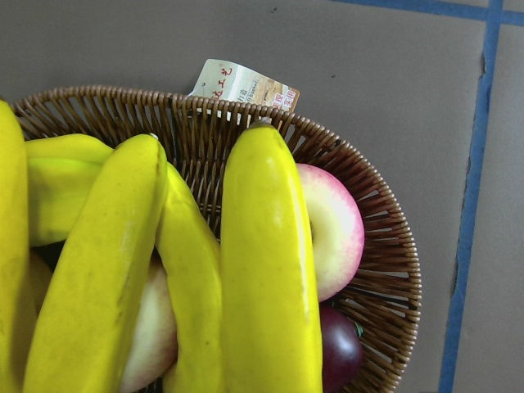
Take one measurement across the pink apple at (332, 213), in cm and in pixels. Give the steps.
True span ≈ 6.3 cm
Endpoints: (326, 171), (344, 286)
Span in the image = √((344 - 326)² + (286 - 171)²) = 116 px
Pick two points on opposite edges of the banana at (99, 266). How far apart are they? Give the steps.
True span ≈ 3.9 cm
Endpoints: (60, 257), (145, 278)
Span in the image = √((145 - 60)² + (278 - 257)²) = 88 px
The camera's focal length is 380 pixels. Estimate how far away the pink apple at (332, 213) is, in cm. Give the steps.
Distance from the camera = focal length · true span / span in the image = 380 · 6.3 / 116 = 20.6 cm
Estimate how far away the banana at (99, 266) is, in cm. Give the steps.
Distance from the camera = focal length · true span / span in the image = 380 · 3.9 / 88 = 16.8 cm
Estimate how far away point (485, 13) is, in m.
0.276
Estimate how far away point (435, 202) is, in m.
0.275
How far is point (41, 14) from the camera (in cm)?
27.9
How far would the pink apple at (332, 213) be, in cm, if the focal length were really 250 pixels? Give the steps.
Distance from the camera = focal length · true span / span in the image = 250 · 6.3 / 116 = 13.6 cm
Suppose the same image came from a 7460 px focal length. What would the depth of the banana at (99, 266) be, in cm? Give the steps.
Distance from the camera = focal length · true span / span in the image = 7460 · 3.9 / 88 = 330.6 cm
